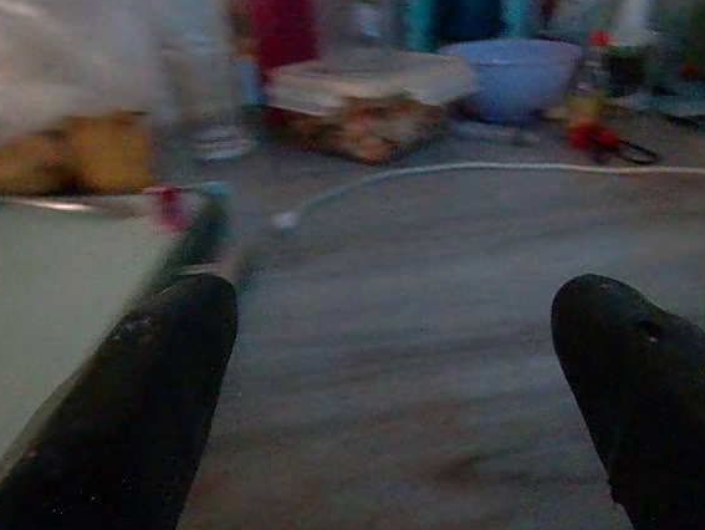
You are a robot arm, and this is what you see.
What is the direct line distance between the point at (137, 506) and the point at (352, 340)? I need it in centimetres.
16.9 cm
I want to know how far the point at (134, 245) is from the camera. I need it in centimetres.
28.7 cm
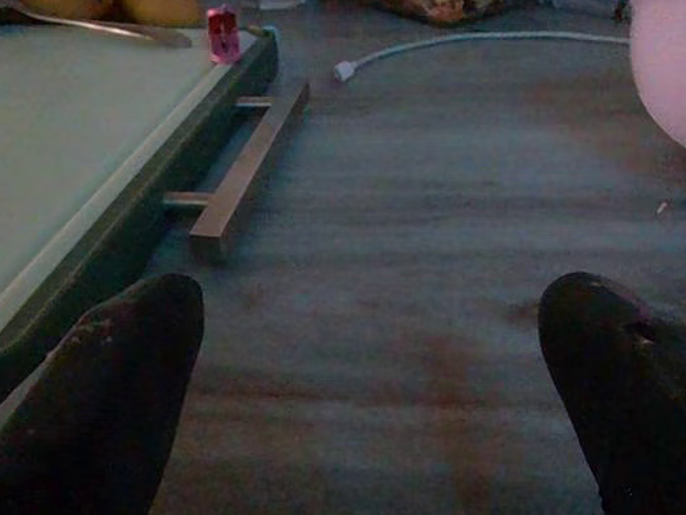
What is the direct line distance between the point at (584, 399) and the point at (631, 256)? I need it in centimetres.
11.2 cm
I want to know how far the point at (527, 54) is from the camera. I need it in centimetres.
34.6 cm
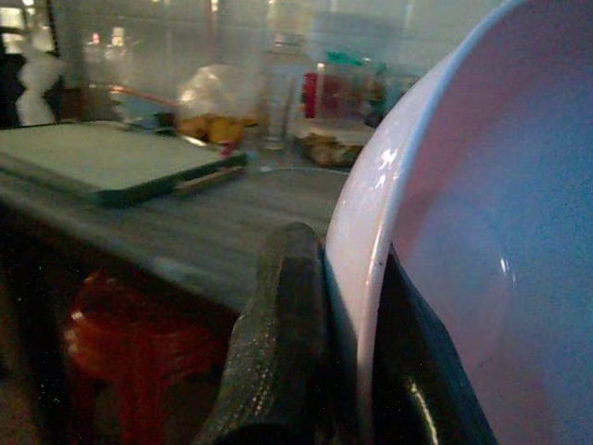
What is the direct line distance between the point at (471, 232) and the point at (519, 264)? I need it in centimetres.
2.7 cm
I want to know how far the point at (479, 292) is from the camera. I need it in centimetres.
13.5 cm
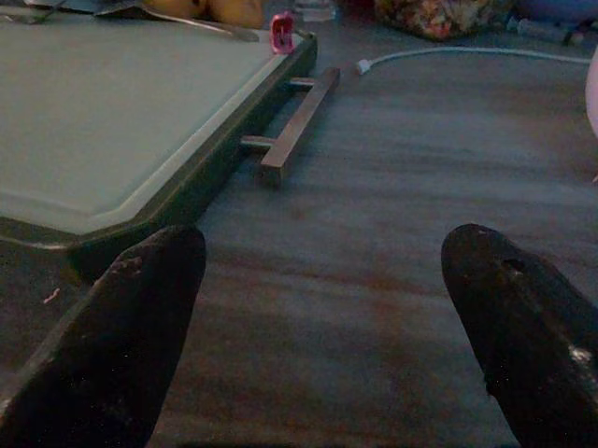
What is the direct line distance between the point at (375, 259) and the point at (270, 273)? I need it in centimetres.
4.1 cm
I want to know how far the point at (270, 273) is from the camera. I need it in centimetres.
14.2 cm
